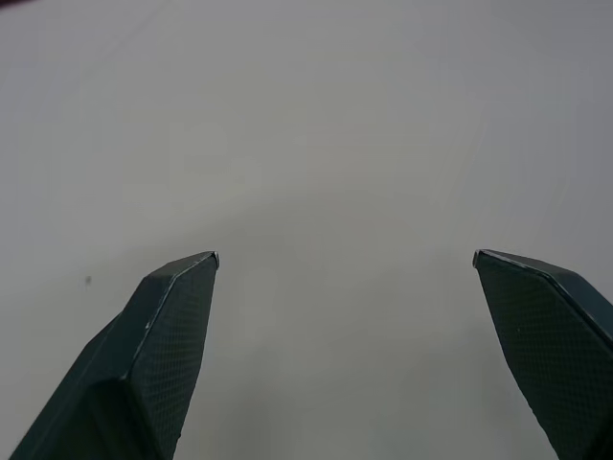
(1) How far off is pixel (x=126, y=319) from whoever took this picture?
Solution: Along the camera's viewing axis, pixel (x=126, y=319) is 6.3 cm out.
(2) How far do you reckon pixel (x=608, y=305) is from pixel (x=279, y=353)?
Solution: The distance from pixel (x=608, y=305) to pixel (x=279, y=353) is 7.6 cm.
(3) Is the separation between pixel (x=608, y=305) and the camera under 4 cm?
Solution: No.
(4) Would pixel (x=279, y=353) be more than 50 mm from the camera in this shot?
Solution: Yes.
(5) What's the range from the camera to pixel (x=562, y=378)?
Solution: The range from the camera to pixel (x=562, y=378) is 6.7 cm.
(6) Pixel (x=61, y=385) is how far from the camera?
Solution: Pixel (x=61, y=385) lies at roughly 5.7 cm from the camera.
